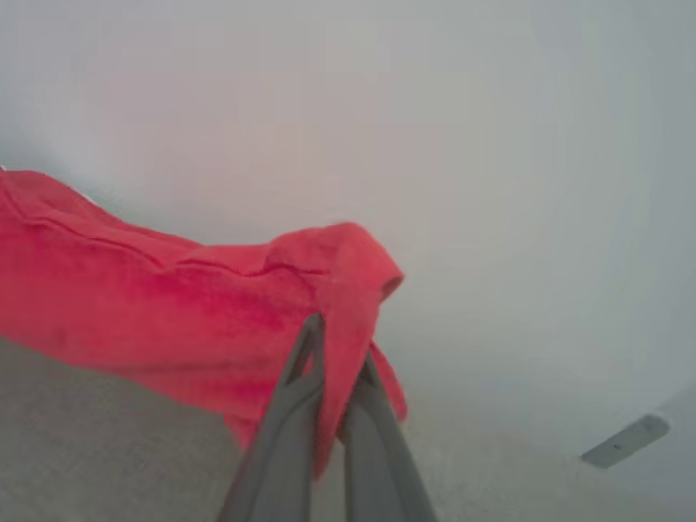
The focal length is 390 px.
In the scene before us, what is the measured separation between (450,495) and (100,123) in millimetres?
419

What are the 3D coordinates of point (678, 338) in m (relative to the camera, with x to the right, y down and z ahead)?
(0.279, 0.065, 0.345)

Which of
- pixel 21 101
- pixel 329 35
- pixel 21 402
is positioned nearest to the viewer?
pixel 21 402

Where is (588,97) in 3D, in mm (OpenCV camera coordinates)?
(154, -106, 260)

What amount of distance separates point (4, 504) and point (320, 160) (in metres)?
0.284

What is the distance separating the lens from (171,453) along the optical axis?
0.687 feet

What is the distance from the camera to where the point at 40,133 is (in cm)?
37.4

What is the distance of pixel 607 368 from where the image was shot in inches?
14.78

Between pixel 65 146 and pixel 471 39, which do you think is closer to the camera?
pixel 471 39

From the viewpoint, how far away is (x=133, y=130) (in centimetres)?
34.9

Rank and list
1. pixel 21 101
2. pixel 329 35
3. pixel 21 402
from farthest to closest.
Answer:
pixel 21 101, pixel 329 35, pixel 21 402

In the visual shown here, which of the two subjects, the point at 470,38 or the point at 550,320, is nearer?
the point at 470,38

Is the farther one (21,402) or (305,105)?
(305,105)

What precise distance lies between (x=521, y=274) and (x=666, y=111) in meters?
0.149

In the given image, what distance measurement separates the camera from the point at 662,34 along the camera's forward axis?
232 mm

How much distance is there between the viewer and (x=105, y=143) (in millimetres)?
364

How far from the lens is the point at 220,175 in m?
0.355

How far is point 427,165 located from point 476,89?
0.062m

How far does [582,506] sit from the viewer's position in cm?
28.9

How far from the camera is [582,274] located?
1.088 feet

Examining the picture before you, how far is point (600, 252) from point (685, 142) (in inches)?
3.61

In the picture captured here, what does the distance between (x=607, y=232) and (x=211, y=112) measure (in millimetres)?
327

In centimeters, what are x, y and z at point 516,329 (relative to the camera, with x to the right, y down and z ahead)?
(15.4, 6.3, 37.5)
